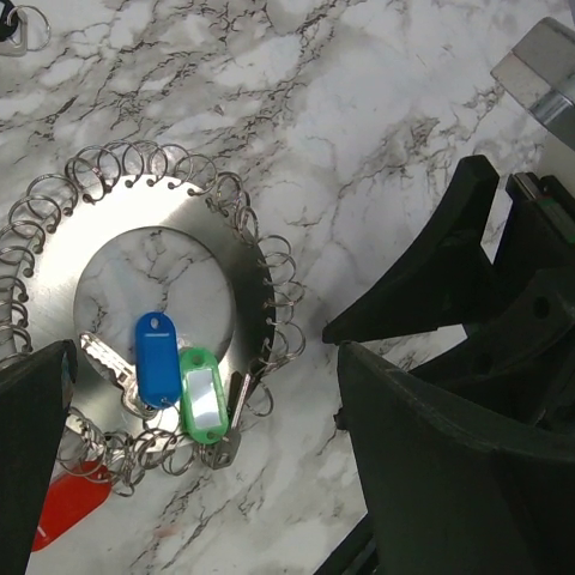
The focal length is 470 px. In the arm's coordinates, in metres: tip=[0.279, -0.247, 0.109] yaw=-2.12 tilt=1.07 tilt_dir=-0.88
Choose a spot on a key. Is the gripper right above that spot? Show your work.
Key: at (106, 359)
Going straight down, the gripper lands at: (114, 348)
Offset right in the image ≈ -0.004 m
Offset up in the image ≈ -0.005 m
Image right, in the arm's axes = (cos(yaw), sin(yaw)) = (cos(-2.12), sin(-2.12)) = (-0.522, -0.853)
Image up, in the arm's axes = (-sin(yaw), cos(yaw)) = (0.853, -0.522)
Move = offset right · image right + offset up · image up = -0.004 · (-0.522, -0.853) + (-0.005) · (0.853, -0.522) = (-0.002, 0.006) m
Target = tip + move = (0.279, -0.247) + (-0.002, 0.006) = (0.277, -0.241) m
Length of the move = √((-0.002)² + 0.006²) = 0.006 m
Lined up (within 0.02 m)? 0.006 < 0.02, so yes
